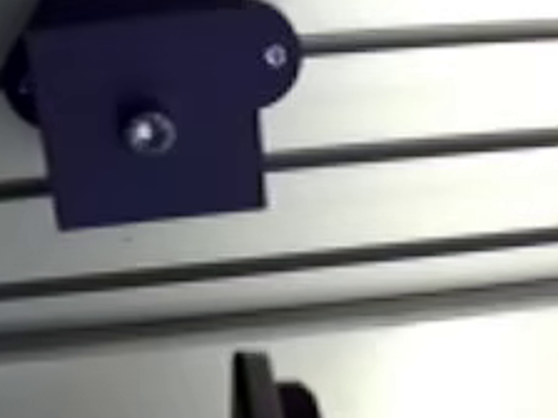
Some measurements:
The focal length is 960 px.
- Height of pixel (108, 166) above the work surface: 6.9 cm
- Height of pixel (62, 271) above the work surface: 0.0 cm
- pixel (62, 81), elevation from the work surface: 7.0 cm
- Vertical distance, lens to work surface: 37.4 cm
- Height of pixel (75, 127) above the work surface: 7.0 cm
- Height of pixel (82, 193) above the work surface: 6.9 cm
